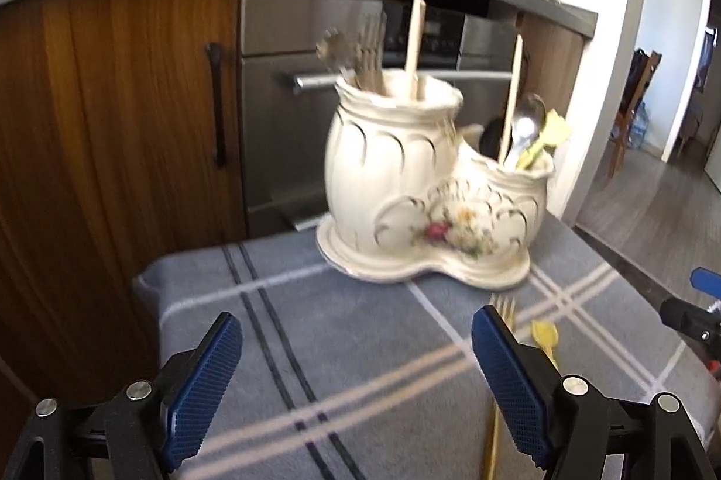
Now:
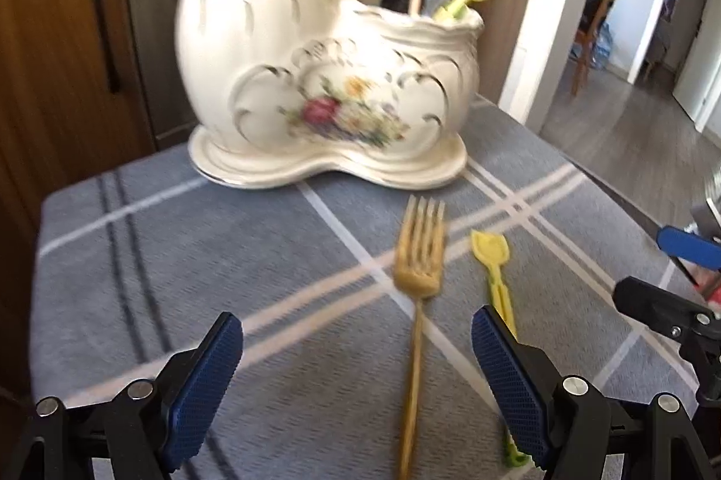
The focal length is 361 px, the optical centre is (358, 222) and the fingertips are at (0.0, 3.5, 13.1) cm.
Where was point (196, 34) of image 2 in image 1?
[356, 163]
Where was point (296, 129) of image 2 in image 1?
[416, 241]
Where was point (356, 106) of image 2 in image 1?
[463, 229]
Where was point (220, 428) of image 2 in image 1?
[359, 457]
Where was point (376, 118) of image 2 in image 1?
[476, 239]
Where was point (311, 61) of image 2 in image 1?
[438, 195]
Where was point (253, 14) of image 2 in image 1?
[405, 158]
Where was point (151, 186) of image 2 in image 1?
[277, 266]
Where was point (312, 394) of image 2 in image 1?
[424, 433]
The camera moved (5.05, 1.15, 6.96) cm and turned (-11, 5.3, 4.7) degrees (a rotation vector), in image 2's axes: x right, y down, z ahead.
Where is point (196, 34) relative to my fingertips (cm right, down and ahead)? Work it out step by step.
In image 1: (356, 163)
Lens distortion: too large to triangulate
Depth ≈ 14.2 cm
Right of the camera ≈ -7.6 cm
Down from the camera ≈ -8.9 cm
From the fingertips = (right, down, depth) - fingertips = (-7.6, -8.9, 14.2) - (0.0, 3.5, 13.1) = (-7.6, -12.4, 1.1) cm
If I closed now, would that point be between the fingertips? no
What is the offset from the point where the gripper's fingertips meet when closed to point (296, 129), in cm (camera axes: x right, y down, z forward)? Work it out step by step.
In image 1: (416, 241)
Lens distortion: small
Without the rotation = (416, 241) rotated by (11, -5.3, -4.7) degrees = (381, 168)
Parallax in x = 381 - 296 = 85 px
Pixels from centre = 381 - 358 = 23 px
Depth = (focal length * move right - pixels from centre * move ahead) / parallax = (361 * 5.05 - 23 * 6.96) / 85 = (1823.05 - 160.08) / 85 = 1662.97 / 85 = 19.6 cm
Right of the camera ≈ -3.4 cm
Down from the camera ≈ -5.2 cm
From the fingertips = (right, down, depth) - fingertips = (-3.4, -5.2, 19.6) - (0.0, 3.5, 13.1) = (-3.4, -8.7, 6.5) cm
If I closed now, would that point be between the fingertips? no
